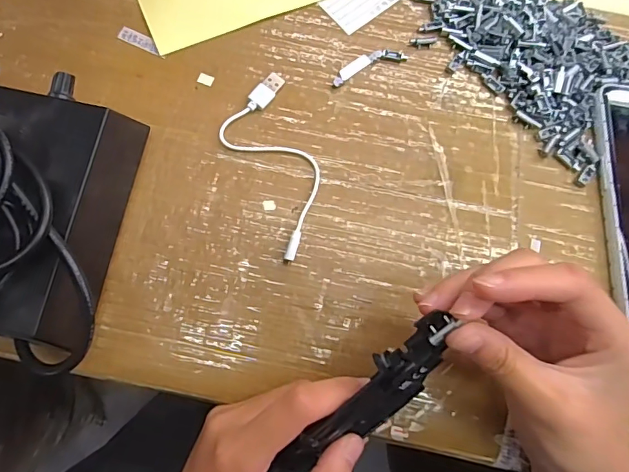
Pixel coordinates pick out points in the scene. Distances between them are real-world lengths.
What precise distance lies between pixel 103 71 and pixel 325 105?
155mm

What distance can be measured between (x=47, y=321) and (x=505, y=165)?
0.289 meters

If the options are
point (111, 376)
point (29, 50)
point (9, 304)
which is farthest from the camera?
point (29, 50)

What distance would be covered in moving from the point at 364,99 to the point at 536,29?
0.129 m

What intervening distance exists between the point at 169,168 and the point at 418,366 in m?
0.183

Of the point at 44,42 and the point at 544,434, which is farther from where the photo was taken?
the point at 44,42

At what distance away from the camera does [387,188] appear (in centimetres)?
30.4

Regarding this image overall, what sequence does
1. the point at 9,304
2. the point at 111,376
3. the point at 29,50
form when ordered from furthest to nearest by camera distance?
1. the point at 29,50
2. the point at 111,376
3. the point at 9,304

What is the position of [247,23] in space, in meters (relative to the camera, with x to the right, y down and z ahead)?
(-0.050, -0.155, 0.318)

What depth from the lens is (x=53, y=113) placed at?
0.230 m

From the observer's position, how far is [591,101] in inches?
12.93

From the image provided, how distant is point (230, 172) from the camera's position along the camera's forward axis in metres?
0.292

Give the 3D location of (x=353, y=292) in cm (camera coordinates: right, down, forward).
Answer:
(2.2, 3.3, 28.9)

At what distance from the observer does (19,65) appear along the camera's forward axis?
0.934ft

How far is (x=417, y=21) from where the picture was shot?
0.333 metres

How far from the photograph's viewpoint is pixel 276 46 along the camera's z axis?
31.3 cm

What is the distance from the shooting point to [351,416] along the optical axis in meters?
0.234

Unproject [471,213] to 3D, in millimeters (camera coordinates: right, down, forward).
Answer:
(99, -16, 309)

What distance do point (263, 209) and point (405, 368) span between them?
123 mm

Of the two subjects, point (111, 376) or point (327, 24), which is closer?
point (111, 376)

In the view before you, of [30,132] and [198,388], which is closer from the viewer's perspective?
[30,132]

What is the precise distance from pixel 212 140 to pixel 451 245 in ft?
0.546

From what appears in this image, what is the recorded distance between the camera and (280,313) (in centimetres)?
28.1
